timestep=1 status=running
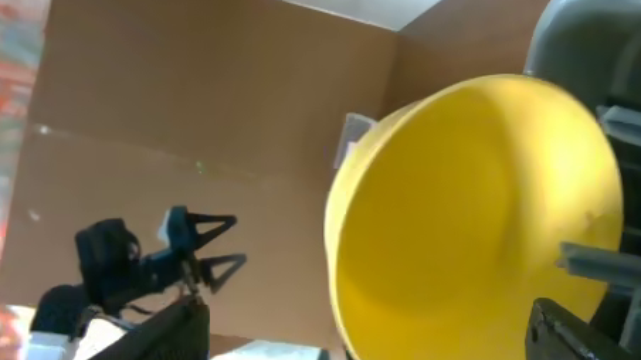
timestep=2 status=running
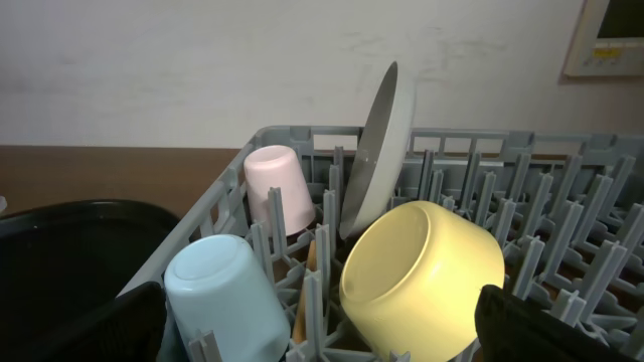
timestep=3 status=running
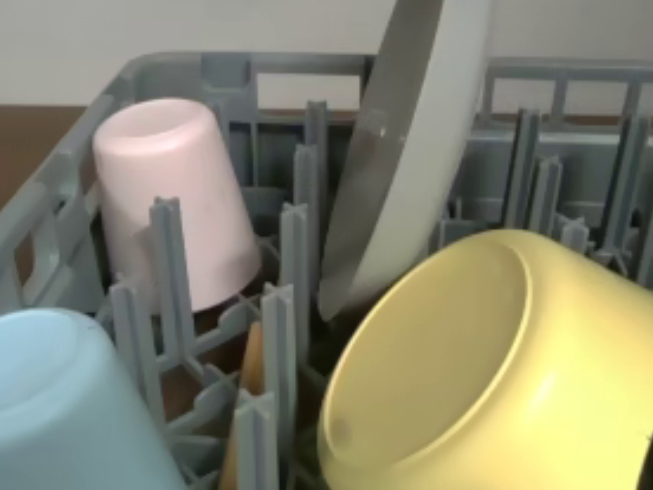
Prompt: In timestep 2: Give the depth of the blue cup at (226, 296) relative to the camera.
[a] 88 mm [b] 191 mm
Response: b

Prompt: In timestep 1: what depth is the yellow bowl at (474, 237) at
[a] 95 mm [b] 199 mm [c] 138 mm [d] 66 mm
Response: b

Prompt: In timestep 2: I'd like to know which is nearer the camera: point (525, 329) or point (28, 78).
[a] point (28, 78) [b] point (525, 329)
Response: b

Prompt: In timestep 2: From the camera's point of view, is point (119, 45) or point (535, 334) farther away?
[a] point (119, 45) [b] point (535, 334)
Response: a

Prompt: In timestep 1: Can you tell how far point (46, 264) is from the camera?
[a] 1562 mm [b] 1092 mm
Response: b

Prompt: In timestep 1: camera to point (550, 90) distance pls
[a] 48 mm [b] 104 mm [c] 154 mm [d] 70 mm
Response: c

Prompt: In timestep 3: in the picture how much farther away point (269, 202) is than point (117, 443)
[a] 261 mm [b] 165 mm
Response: a

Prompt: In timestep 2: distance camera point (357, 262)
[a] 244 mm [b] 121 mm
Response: a

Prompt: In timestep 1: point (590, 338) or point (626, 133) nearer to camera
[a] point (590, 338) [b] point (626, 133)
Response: a

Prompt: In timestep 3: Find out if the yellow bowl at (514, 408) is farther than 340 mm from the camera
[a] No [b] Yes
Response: a

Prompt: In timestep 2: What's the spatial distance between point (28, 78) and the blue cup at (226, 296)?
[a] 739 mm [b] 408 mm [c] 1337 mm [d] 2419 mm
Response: a

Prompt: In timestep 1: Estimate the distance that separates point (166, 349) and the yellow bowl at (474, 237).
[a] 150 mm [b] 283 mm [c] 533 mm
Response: a

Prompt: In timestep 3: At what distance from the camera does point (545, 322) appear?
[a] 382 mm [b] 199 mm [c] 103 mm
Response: b

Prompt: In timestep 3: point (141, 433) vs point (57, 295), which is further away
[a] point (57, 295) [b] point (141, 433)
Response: a

